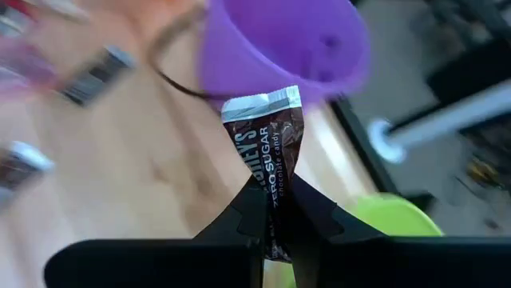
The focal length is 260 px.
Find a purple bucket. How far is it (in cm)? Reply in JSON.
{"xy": [283, 43], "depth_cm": 36.6}
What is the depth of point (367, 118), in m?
1.78
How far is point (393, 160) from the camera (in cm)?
171.7
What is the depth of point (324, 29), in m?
0.32
